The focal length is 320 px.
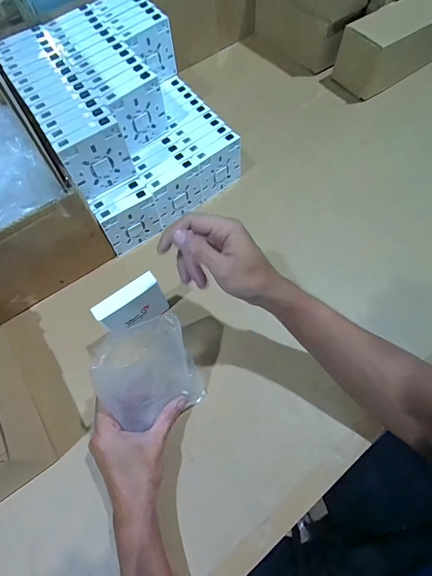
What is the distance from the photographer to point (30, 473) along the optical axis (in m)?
0.386

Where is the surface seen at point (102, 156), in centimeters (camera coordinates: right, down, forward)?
(-15.2, -17.5, 43.4)

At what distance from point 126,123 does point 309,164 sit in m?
0.319

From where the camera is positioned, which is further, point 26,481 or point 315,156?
point 315,156

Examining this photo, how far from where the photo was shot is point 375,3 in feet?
2.073

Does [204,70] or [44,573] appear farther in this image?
[204,70]

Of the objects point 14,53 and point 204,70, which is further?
point 204,70

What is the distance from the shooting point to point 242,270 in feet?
1.038

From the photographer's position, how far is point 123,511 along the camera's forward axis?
317 mm

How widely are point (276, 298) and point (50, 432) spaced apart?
33.1 centimetres

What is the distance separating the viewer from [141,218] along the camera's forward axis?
1.629 feet

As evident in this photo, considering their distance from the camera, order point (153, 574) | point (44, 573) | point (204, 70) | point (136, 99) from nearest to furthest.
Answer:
point (153, 574), point (44, 573), point (136, 99), point (204, 70)

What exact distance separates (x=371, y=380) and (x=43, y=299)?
45.9cm

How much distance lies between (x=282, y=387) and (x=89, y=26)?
61.2 centimetres

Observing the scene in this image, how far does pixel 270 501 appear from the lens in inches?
14.45

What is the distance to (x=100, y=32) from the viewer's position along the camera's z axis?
49.8cm

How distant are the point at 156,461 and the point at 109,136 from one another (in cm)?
39.6

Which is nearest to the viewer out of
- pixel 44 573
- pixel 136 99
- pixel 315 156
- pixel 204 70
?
pixel 44 573

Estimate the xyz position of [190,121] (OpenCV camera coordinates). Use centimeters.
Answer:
(-4.2, -27.4, 53.9)

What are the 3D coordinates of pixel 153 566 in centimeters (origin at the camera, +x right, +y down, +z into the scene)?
(-6.0, 26.6, 30.4)

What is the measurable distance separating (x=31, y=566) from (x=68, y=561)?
40mm

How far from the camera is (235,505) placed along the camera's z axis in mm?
365

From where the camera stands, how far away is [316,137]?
1.876 ft
